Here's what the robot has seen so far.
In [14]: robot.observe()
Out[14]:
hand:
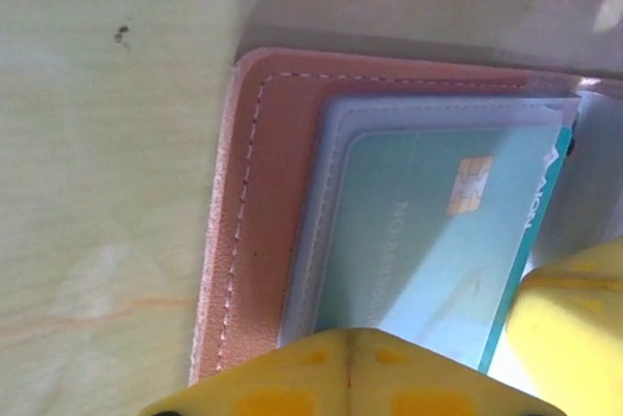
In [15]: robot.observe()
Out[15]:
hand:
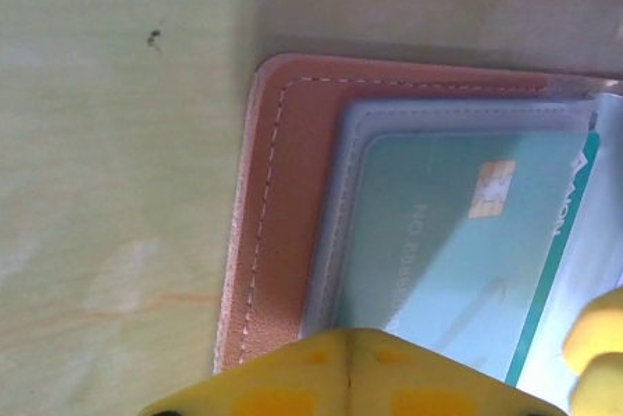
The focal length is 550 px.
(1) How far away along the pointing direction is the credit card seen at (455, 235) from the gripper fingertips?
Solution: That'd be 1.3 centimetres.
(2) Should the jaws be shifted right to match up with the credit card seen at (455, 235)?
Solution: yes
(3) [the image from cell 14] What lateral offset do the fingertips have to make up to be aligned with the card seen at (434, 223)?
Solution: Just about 1.5 centimetres to the right.
